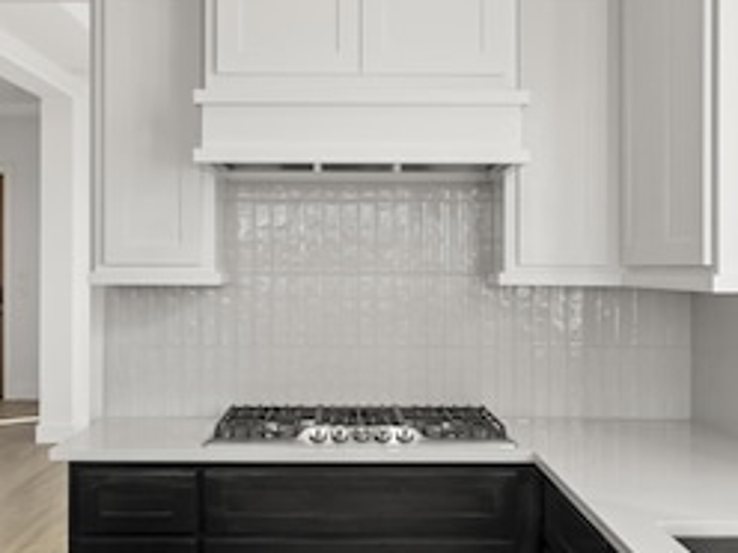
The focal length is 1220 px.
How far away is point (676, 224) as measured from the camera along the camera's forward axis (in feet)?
9.82

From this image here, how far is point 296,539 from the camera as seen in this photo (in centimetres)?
313

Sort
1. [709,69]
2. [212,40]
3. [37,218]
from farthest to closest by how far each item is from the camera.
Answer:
[37,218], [212,40], [709,69]

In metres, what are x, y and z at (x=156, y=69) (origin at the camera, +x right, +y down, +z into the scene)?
(-0.61, -0.59, 3.50)

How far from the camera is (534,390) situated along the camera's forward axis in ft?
12.6

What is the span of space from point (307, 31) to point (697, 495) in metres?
1.58

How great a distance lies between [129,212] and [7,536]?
3.07 meters

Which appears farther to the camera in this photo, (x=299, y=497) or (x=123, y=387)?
(x=123, y=387)

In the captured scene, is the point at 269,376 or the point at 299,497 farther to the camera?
the point at 269,376

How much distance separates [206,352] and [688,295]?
1511 millimetres

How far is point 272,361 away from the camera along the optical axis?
381 cm

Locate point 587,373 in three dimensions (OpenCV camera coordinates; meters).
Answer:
(0.68, 0.30, 3.83)

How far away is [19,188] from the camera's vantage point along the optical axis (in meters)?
11.4

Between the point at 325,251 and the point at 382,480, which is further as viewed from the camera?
the point at 325,251

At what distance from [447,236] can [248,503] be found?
3.72 ft

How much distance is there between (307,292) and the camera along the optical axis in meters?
3.81

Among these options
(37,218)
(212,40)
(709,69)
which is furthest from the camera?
(37,218)

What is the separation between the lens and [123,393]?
3.78 meters

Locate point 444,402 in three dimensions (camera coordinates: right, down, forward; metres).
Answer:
(0.23, 0.39, 3.82)

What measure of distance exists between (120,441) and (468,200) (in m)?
1.31

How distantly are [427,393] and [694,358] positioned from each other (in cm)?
84

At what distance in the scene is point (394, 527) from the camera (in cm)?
314

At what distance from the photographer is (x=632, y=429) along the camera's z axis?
361 cm
